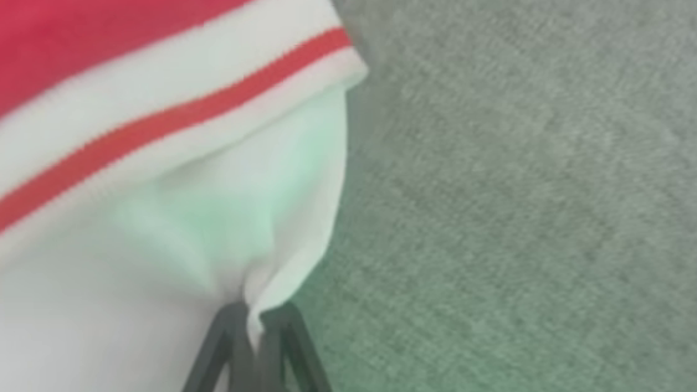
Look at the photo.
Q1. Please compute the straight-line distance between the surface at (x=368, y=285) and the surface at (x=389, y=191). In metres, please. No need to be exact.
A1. ~0.02 m

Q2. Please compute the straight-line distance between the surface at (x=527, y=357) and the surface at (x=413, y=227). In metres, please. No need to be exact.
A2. ~0.04 m

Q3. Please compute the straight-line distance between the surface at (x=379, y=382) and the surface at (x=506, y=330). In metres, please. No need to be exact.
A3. ~0.03 m

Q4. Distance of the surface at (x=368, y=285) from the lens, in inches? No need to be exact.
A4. ~5 in

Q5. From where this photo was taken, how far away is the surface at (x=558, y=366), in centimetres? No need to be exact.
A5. ~13 cm

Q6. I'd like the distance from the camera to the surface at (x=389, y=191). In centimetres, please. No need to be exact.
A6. ~12 cm

